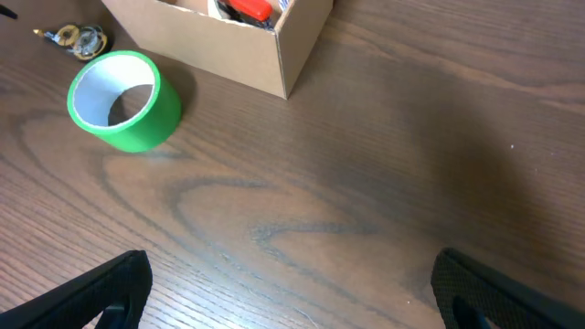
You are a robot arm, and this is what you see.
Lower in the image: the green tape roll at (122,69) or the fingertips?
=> The fingertips.
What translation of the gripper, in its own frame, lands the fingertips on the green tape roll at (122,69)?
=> Left 17.4 cm; up 3.3 cm; forward 24.3 cm.
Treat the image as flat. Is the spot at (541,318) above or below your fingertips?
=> Below.
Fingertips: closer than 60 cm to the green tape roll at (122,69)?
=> Yes.
